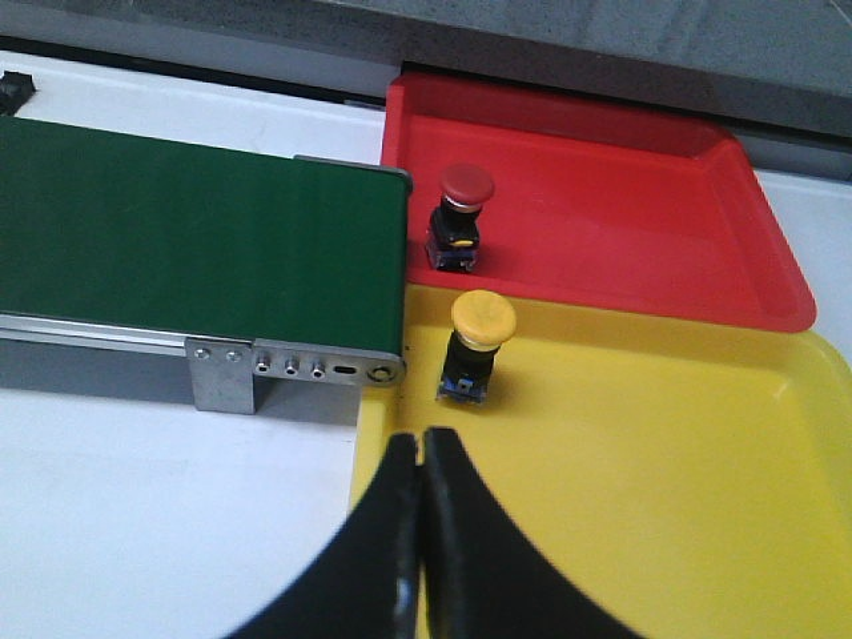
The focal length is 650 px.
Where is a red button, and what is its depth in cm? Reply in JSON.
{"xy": [466, 183], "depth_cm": 43.4}
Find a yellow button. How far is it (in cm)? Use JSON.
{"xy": [483, 313], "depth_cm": 36.4}
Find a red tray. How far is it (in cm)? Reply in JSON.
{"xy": [626, 207], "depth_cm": 56.8}
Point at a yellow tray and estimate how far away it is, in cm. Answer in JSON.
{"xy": [670, 455], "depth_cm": 41.2}
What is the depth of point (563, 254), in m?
0.517
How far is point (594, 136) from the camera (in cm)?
61.3
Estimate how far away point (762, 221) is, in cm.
53.5
